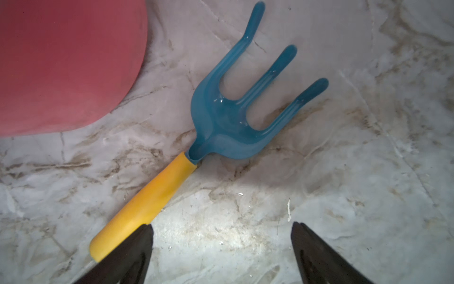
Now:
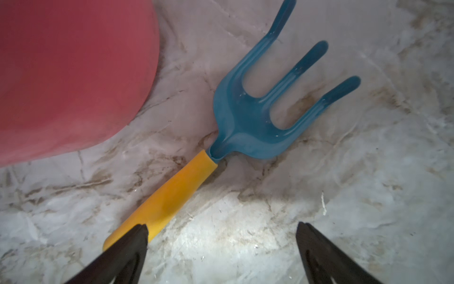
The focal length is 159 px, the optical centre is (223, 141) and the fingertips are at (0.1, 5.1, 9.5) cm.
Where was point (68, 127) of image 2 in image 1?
[51, 109]
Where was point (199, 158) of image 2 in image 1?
[179, 159]
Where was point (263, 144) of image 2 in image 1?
[239, 144]
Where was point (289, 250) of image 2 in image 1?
[252, 250]
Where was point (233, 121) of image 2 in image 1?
[211, 123]
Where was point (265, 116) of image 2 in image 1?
[242, 118]
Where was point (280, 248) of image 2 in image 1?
[244, 247]
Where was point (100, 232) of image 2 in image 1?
[75, 212]
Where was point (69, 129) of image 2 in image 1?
[52, 111]
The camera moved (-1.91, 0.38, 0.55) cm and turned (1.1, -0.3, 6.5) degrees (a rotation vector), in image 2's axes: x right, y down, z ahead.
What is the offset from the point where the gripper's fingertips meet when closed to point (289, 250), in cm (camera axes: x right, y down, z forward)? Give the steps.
Match in image 1: (252, 250)
Lens distortion: small
With the camera's turn undone = (252, 250) rotated by (-1.1, 0.3, -6.5) degrees = (266, 251)
Parallax in x = 266 - 289 = -23 px
Pixels from centre = 266 - 223 = 43 px
Depth = (focal length * move right - pixels from centre * move ahead) / parallax = (159 * (-1.91) - 43 * 0.55) / (-23) = (-303.69 - 23.65) / (-23) = -327.34 / (-23) = 14.2 cm
Right of the camera ≈ 6.0 cm
Down from the camera ≈ 9.1 cm
Offset = (right, down, depth) - fingertips = (6.0, 9.1, 14.2) - (0.1, 5.1, 9.5) = (5.9, 4.0, 4.7) cm
Between the fingers? no
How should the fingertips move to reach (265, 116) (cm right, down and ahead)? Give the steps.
Match in image 1: (242, 118)
Lens distortion: small
With the camera's turn undone = (242, 118) rotated by (-1.1, 0.3, -6.5) degrees = (240, 119)
Parallax in x = 240 - 265 = -25 px
Pixels from centre = 240 - 223 = 17 px
Depth = (focal length * move right - pixels from centre * move ahead) / parallax = (159 * (-1.91) - 17 * 0.55) / (-25) = (-303.69 - 9.35) / (-25) = -313.04 / (-25) = 12.5 cm
Right of the camera ≈ 3.3 cm
Down from the camera ≈ -1.8 cm
Offset = (right, down, depth) - fingertips = (3.3, -1.8, 12.5) - (0.1, 5.1, 9.5) = (3.2, -6.9, 3.0) cm
Between the fingers? no
